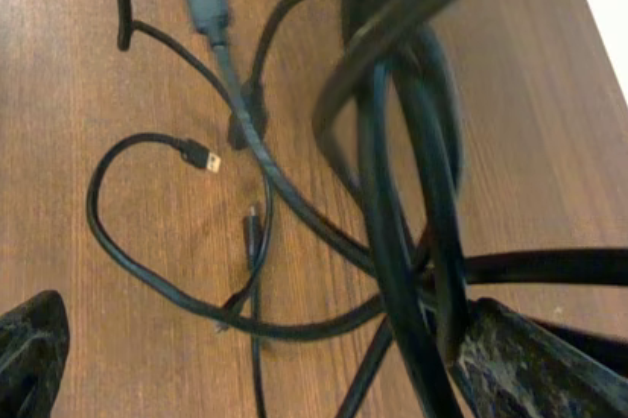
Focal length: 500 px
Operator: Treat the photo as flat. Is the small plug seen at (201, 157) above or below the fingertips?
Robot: above
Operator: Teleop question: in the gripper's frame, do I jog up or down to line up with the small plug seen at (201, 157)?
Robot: down
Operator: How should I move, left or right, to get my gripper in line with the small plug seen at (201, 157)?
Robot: left
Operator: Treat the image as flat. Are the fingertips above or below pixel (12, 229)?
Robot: below
